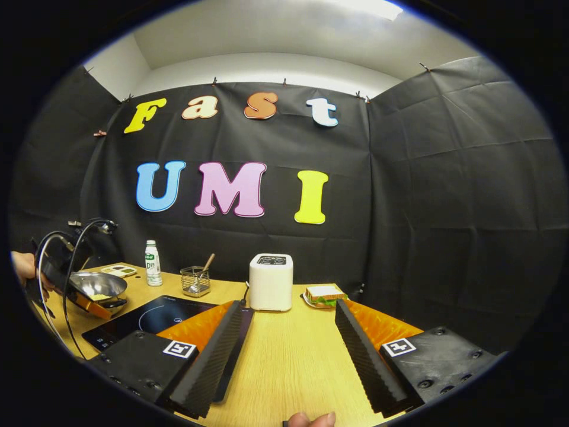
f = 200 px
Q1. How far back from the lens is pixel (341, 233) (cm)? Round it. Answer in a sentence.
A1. In camera coordinates, pixel (341, 233) has a depth of 99 cm.

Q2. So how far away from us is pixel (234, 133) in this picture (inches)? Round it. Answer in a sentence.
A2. In this image, the depth of pixel (234, 133) is roughly 39 in.

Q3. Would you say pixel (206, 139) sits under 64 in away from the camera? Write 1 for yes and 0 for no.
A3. 1

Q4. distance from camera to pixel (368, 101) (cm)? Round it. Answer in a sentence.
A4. From the lens, pixel (368, 101) is about 110 cm away.

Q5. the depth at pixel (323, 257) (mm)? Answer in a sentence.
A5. From where the picture was taken, pixel (323, 257) is about 977 mm away.

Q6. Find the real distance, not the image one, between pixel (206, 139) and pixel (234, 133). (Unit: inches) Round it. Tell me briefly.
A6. Straight-line distance, pixel (206, 139) to pixel (234, 133): 7 in.

